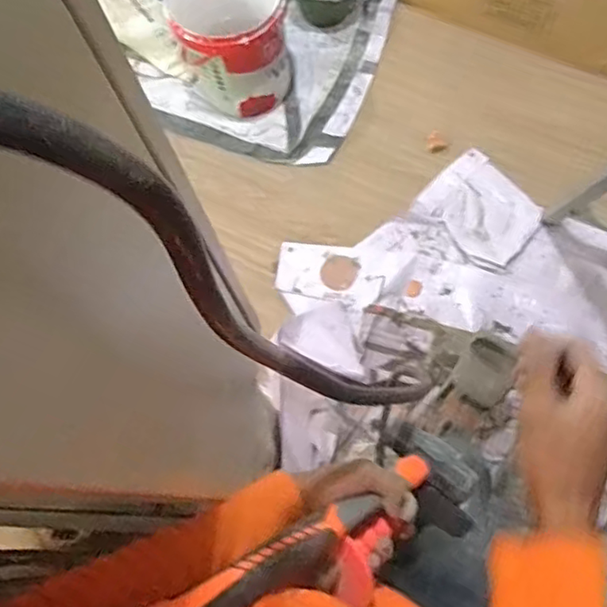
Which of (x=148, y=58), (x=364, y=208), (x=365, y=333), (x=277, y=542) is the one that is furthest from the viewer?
(x=148, y=58)

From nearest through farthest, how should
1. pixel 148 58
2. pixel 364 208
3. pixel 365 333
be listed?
pixel 365 333 < pixel 364 208 < pixel 148 58

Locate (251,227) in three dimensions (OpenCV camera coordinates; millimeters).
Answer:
(-143, -218, 1686)

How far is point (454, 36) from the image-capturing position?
1810 mm

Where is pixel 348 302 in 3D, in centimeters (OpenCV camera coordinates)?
(12.4, -0.8, 161.9)

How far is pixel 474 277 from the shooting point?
5.280ft

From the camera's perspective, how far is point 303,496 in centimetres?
55.4

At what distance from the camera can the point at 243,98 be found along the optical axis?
175.7 cm

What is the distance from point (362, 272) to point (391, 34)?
85.2 cm

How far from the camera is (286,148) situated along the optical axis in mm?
1795

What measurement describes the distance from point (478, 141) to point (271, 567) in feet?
5.505

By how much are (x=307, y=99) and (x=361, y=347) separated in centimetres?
84.6

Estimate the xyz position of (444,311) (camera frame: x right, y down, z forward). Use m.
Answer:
(0.381, 0.018, 1.600)

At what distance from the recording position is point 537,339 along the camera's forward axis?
18.03 inches

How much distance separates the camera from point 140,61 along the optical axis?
1991mm

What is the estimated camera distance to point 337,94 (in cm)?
182.8

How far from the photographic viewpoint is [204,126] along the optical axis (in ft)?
6.227

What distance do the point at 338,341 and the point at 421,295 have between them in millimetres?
272

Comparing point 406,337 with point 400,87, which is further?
point 400,87

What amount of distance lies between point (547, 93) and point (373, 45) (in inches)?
22.94

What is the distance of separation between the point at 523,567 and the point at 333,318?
113.9 cm

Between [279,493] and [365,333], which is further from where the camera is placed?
[365,333]

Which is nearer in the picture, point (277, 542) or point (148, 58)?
point (277, 542)
